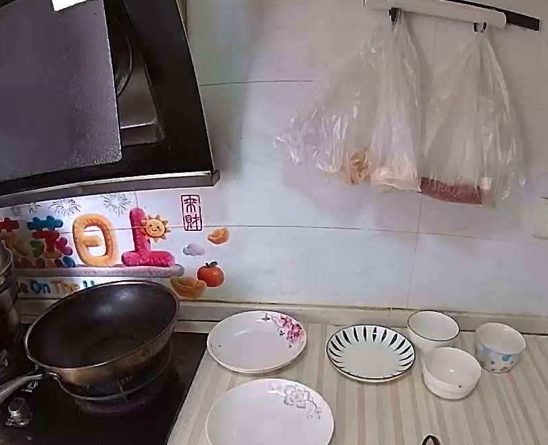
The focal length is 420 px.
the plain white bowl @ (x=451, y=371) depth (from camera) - 28.8 inches
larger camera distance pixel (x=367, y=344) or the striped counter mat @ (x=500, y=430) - pixel (x=367, y=344)
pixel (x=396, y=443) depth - 23.2 inches
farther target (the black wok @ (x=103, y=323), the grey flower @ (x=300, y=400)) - the black wok
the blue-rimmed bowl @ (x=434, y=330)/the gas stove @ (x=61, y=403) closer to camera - the gas stove
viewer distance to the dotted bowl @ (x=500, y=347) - 31.1 inches
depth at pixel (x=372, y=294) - 35.7 inches
